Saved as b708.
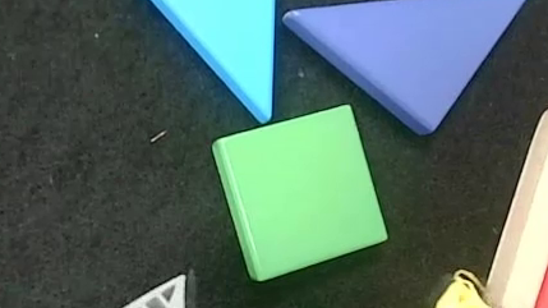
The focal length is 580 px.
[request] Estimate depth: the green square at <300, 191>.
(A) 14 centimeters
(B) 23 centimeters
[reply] A
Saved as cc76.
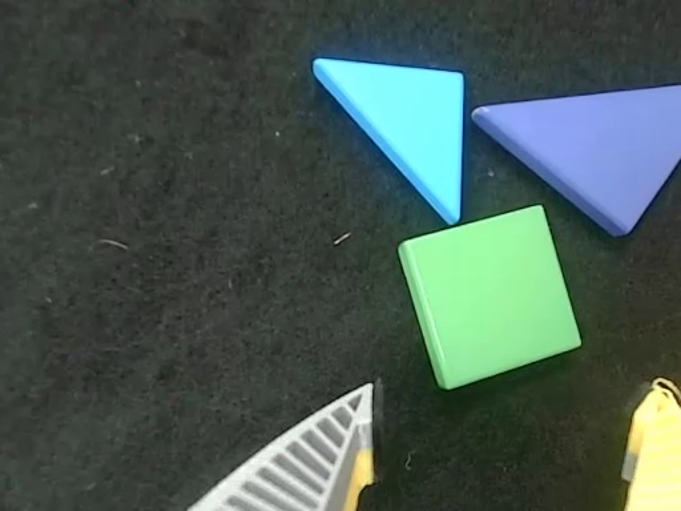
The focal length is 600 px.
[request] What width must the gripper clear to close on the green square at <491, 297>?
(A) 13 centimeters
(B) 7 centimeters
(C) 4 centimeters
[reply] C
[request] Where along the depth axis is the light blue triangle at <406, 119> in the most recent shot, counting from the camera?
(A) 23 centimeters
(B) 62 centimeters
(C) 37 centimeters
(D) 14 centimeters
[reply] D
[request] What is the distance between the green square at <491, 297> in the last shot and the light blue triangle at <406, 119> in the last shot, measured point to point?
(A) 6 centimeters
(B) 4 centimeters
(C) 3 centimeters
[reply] B
